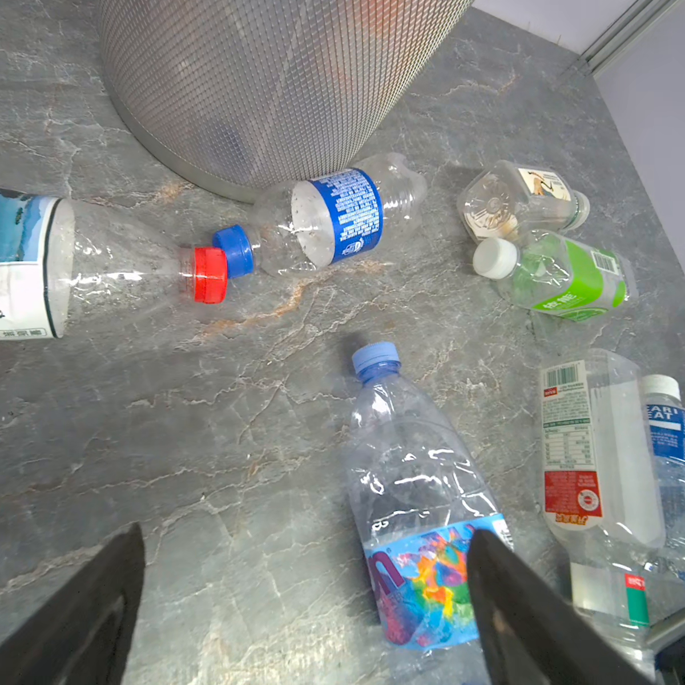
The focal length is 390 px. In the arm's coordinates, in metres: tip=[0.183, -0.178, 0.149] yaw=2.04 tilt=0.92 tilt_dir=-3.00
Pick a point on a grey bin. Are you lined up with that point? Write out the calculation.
Grey bin: pixel (252, 91)
Where the gripper would land if lowered vertically: (193, 531)
Gap right in the image ≈ -0.004 m
Gap up in the image ≈ 0.209 m
Image right, in the arm's axes = (cos(yaw), sin(yaw)) = (cos(2.04), sin(2.04)) = (-0.452, 0.892)
Image up, in the arm's axes = (-sin(yaw), cos(yaw)) = (-0.892, -0.452)
Move = gap right × image right + gap up × image up = -0.004 × (-0.452, 0.892) + 0.209 × (-0.892, -0.452) = (-0.185, -0.098) m
New position = tip + move = (0.183, -0.178) + (-0.185, -0.098) = (-0.002, -0.276) m
Length of the move = √((-0.185)² + (-0.098)²) = 0.209 m
Lined up (within 0.02 m)? 0.209 ≥ 0.02, so no
